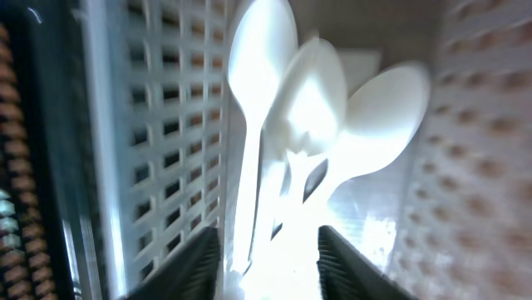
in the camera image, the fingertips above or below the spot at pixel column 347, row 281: above
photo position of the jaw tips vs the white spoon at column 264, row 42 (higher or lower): lower
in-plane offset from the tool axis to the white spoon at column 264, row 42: 0.000 m right and 0.064 m up
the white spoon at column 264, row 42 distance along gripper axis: 0.075 m
